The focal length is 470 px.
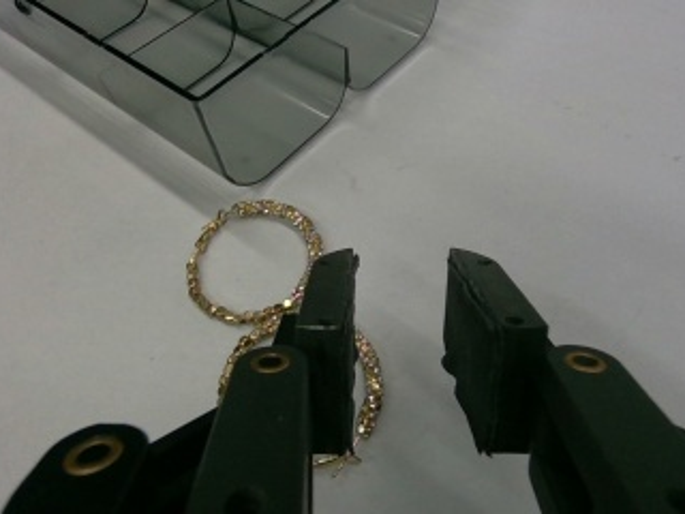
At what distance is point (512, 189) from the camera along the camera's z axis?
15.7cm

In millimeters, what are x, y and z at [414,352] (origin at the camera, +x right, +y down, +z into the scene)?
(20, 27, 129)

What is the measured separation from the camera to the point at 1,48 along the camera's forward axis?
0.220 metres

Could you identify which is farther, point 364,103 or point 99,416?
point 364,103

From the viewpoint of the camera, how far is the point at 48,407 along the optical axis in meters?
0.128

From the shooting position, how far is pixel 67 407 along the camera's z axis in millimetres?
128

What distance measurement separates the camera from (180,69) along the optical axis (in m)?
0.199

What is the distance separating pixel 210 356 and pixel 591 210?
0.129 meters

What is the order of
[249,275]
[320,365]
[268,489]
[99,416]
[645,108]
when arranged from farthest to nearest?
1. [645,108]
2. [249,275]
3. [99,416]
4. [320,365]
5. [268,489]

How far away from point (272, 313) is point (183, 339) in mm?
27

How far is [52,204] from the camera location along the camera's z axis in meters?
0.167

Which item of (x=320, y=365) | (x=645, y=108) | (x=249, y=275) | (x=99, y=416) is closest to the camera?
(x=320, y=365)

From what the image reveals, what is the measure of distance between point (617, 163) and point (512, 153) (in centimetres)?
3.7

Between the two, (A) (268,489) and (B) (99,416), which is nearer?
(A) (268,489)

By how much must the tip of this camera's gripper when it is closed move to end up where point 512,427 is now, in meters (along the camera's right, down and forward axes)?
(0.014, 0.021, -0.038)

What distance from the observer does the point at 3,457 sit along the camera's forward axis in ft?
0.401

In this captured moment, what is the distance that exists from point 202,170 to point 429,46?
112 millimetres

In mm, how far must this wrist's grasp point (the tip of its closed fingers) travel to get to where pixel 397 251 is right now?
36

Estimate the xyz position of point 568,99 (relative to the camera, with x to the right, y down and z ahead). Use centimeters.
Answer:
(8.9, -6.2, 17.9)

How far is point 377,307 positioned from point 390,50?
0.119 m

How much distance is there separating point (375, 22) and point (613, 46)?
10.4cm

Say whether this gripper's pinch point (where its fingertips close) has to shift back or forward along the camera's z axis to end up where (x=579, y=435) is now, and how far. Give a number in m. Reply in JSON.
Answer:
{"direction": "back", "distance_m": 0.056}

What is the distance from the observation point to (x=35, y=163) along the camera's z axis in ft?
0.584

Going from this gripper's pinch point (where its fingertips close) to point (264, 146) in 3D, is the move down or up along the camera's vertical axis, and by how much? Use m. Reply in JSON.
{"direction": "up", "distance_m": 0.045}

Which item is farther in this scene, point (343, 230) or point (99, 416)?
point (343, 230)

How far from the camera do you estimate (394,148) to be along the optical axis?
0.560 ft

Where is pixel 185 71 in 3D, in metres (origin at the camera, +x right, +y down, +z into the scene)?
(-0.066, -0.078, 0.197)
